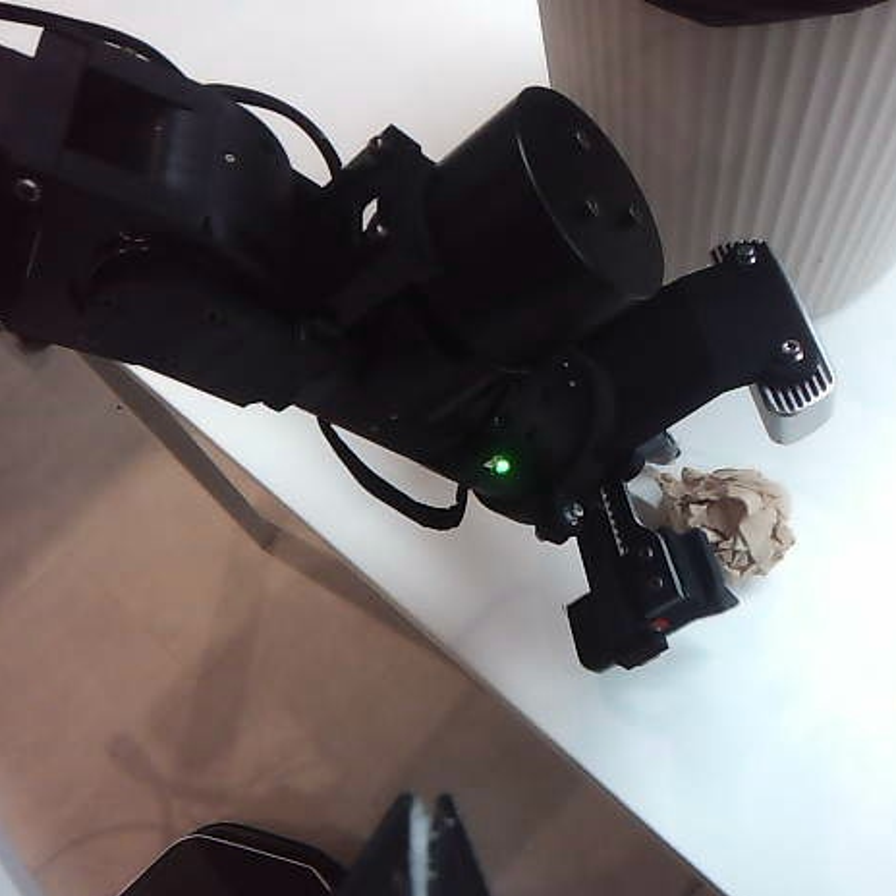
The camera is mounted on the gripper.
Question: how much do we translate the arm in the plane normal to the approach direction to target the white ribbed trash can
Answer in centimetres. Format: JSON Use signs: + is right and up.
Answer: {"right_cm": 11.8, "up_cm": 1.3}

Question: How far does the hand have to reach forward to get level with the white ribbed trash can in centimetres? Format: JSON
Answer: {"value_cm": 28.3}

